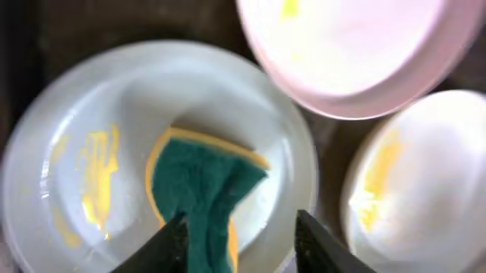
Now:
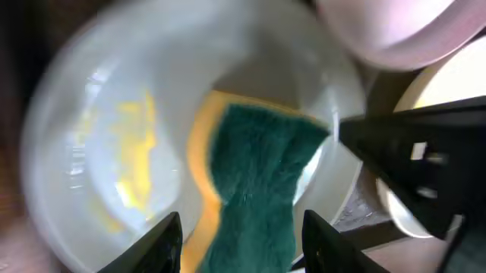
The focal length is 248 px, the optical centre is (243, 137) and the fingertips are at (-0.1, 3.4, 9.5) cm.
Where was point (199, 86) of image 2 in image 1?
[160, 123]
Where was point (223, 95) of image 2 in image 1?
[173, 131]
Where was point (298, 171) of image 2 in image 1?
[232, 204]
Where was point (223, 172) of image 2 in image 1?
[162, 197]
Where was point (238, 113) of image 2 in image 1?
[177, 146]
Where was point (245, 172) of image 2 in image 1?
[183, 199]
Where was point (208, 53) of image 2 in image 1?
[169, 96]
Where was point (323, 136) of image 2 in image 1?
[261, 177]
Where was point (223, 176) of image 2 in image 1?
[162, 201]
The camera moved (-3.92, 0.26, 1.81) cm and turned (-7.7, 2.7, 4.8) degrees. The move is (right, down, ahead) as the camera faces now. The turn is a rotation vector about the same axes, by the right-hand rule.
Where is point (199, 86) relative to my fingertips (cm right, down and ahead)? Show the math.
Match in image 1: (160, 123)
Lens distortion: small
Without the rotation = (160, 123) rotated by (7.7, -2.7, -4.8) degrees = (143, 96)
Disparity in x = 143 - 199 = -56 px
Pixels from centre = 143 - 243 = -100 px
Depth = (focal length · move right - pixels from centre · move ahead) / disparity = (248 · (-3.92) - (-100) · 1.81) / (-56) = (-972.16 - (-181)) / (-56) = -791.16 / (-56) = 14.1 cm
Right of the camera = (x - centre x) · depth / focal length = (199 - 243) · 14.1 / 248 = -2.5 cm
Down from the camera = (y - centre y) · depth / focal length = (86 - 137) · 14.1 / 248 = -2.9 cm
Offset = (right, down, depth) - fingertips = (-2.5, -2.9, 14.1) - (-0.1, 3.4, 9.5) = (-2.4, -6.3, 4.6) cm
Would the fingertips close on that exact spot? no
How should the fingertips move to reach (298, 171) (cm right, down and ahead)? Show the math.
Match in image 1: (232, 204)
Lens distortion: small
Without the rotation = (232, 204) rotated by (7.7, -2.7, -4.8) degrees = (225, 171)
Disparity in x = 225 - 298 = -73 px
Pixels from centre = 225 - 243 = -18 px
Depth = (focal length · move right - pixels from centre · move ahead) / disparity = (248 · (-3.92) - (-18) · 1.81) / (-73) = (-972.16 - (-32.58)) / (-73) = -939.58 / (-73) = 12.9 cm
Right of the camera = (x - centre x) · depth / focal length = (298 - 243) · 12.9 / 248 = 2.9 cm
Down from the camera = (y - centre y) · depth / focal length = (171 - 137) · 12.9 / 248 = 1.8 cm
Offset = (right, down, depth) - fingertips = (2.9, 1.8, 12.9) - (-0.1, 3.4, 9.5) = (3.0, -1.6, 3.4) cm
Would the fingertips close on that exact spot? no
